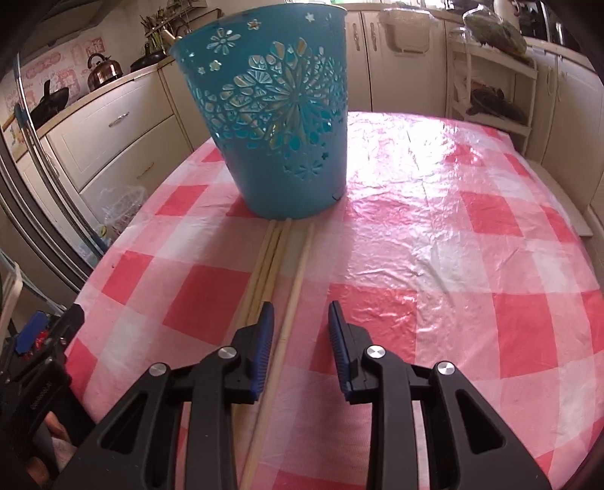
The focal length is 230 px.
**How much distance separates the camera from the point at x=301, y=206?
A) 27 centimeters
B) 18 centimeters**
B)

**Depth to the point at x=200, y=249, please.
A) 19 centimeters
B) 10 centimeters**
A)

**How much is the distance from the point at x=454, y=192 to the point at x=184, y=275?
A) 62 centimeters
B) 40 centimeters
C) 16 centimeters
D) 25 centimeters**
D)

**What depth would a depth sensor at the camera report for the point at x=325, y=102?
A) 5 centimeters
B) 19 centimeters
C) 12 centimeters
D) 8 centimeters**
C)

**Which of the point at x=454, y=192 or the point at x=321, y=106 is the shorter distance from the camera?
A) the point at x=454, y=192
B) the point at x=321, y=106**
B)

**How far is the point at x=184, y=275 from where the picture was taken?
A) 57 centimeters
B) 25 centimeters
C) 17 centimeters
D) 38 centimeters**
C)

